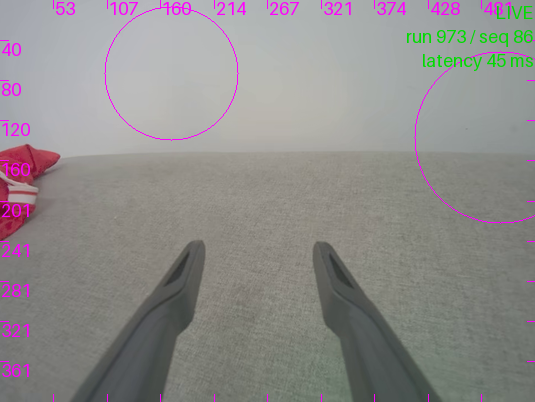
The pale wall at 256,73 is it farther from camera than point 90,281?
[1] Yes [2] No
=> 1
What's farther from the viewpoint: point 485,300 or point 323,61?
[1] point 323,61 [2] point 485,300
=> 1
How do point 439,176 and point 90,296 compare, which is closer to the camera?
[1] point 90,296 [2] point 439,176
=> 1
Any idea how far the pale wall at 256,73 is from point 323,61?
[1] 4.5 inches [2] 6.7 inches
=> 1
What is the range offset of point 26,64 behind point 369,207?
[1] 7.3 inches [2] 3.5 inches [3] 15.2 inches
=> 3
